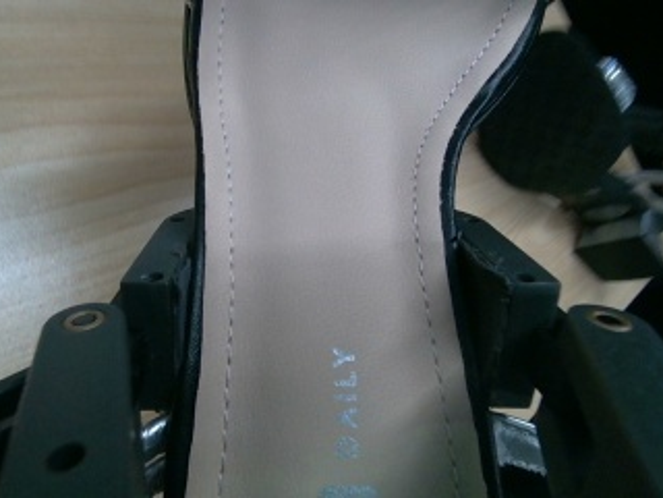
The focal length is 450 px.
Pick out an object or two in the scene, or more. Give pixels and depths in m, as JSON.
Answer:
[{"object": "sandal insole", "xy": [324, 208], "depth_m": 0.094}]

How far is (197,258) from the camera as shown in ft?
0.29

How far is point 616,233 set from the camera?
1.281 feet

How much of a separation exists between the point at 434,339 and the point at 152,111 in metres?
0.17

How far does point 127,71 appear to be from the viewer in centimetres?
19.2

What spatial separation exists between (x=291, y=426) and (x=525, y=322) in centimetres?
4.4

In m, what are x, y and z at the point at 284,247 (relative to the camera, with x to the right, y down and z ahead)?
(-0.010, 0.000, 0.091)

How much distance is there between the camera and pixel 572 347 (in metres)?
0.07

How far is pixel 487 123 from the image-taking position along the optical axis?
0.34 meters

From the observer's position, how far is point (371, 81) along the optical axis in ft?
0.34

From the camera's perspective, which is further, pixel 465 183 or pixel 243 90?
pixel 465 183

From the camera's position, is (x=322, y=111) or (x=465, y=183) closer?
(x=322, y=111)

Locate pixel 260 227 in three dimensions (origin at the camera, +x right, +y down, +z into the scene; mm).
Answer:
(-15, -4, 92)

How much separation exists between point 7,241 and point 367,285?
132mm

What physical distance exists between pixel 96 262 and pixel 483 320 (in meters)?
0.14

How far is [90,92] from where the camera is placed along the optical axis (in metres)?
0.18

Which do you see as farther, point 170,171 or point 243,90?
point 170,171

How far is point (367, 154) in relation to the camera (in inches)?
3.86
